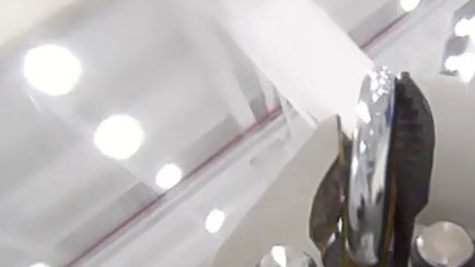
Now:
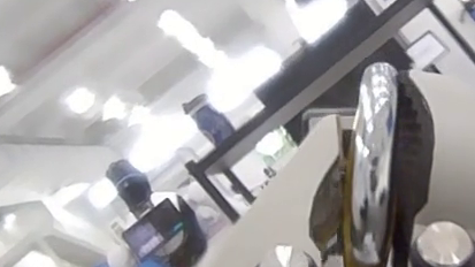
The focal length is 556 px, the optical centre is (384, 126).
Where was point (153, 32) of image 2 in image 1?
[191, 228]
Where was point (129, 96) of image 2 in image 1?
out of view
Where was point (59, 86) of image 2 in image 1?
out of view
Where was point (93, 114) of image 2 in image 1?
out of view
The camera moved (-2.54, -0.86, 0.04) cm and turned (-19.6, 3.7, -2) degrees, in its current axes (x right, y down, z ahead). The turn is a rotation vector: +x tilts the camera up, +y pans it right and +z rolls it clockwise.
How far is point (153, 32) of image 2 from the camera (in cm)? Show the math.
Match in image 1: (191, 228)
Lens distortion: small
Without the rotation = (191, 228) rotated by (19.6, -3.7, 2) degrees = (150, 28)
Disparity in y = 28 - 32 = -4 px, too small to triangulate
Depth: about 558.7 cm
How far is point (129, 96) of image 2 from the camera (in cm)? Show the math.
Match in image 1: out of view, so can't triangulate
Depth: about 612.0 cm
